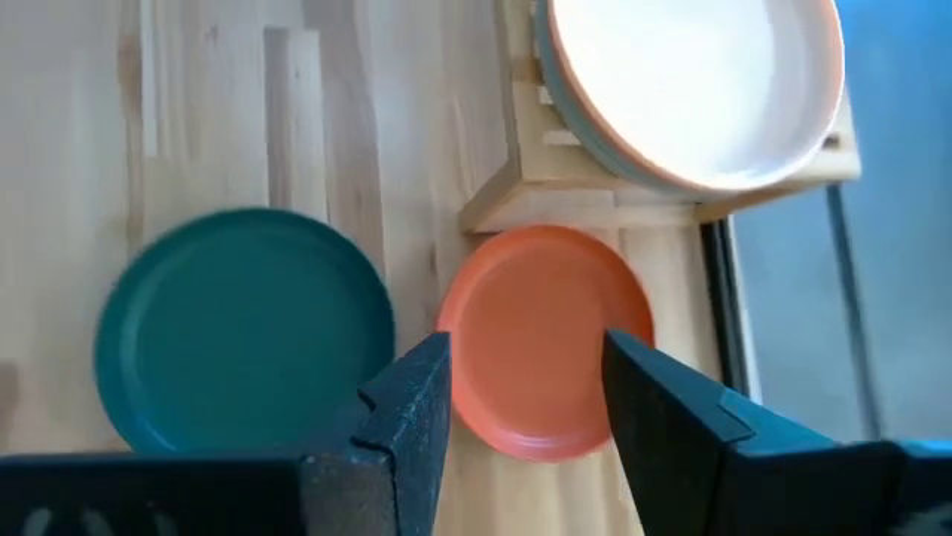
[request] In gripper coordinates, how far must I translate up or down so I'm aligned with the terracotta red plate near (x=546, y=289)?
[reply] It's 11.3 centimetres down.
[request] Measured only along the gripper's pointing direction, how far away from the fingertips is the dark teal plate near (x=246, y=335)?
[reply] Looks like 22.3 centimetres.
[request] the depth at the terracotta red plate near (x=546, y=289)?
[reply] 42.9 centimetres from the camera.
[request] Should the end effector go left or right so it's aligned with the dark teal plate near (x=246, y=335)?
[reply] Pretty sure it's left.
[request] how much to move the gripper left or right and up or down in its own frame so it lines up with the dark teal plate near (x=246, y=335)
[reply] Move the gripper 19.0 centimetres left and 11.8 centimetres down.
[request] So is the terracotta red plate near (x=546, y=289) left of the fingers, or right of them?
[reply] Right for the terracotta red plate near (x=546, y=289).
